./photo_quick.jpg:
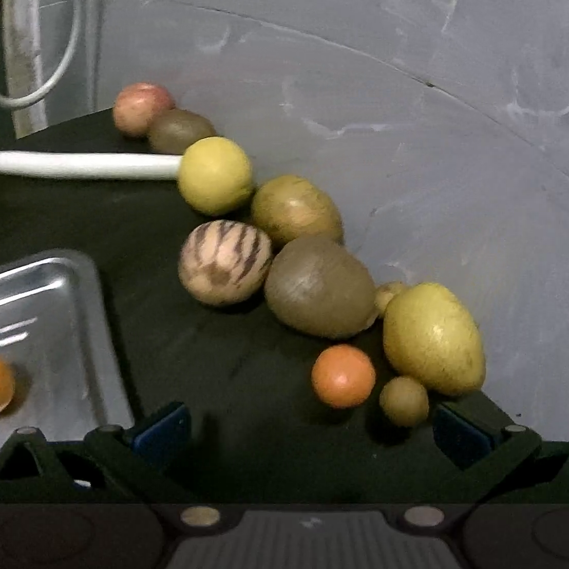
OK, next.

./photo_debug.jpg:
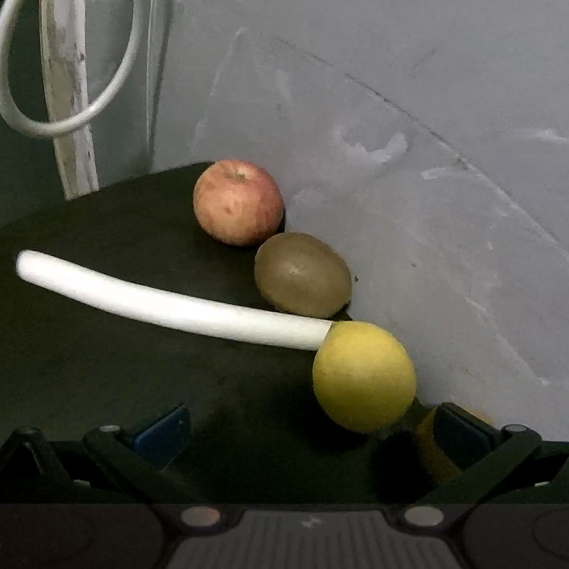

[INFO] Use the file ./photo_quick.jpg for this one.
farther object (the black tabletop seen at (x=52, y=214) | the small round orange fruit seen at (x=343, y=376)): the black tabletop
